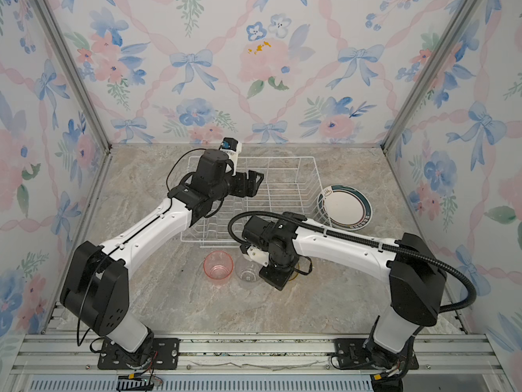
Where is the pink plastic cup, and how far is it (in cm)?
(218, 264), 90.1 cm
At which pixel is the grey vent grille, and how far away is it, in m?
(38, 385), 0.717 m
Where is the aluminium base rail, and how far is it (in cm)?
(202, 354), 76.6 cm
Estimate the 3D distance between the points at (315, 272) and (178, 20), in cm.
86.8
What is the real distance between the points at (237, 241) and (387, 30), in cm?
78.5
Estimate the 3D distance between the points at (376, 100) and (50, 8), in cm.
111.0
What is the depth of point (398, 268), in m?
0.45
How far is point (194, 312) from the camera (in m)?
0.82
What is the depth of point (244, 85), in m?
1.05
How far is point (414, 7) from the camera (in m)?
0.85
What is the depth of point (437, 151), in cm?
97.3
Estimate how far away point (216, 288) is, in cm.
86.2
